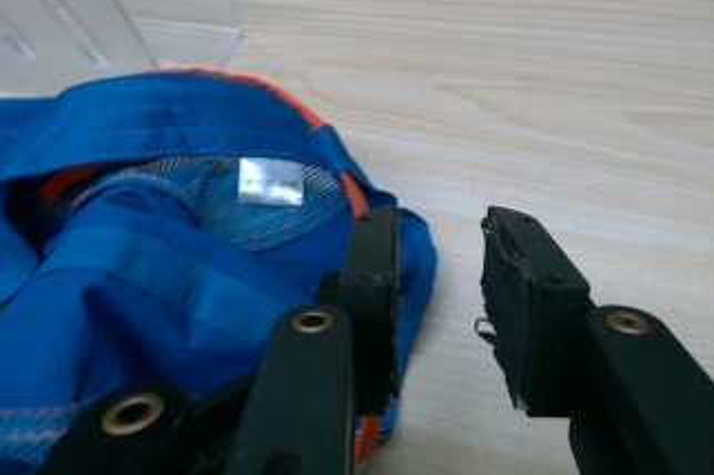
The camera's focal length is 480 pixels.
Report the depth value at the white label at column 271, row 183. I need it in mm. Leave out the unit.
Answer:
192
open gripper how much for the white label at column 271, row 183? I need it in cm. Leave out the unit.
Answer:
2.5
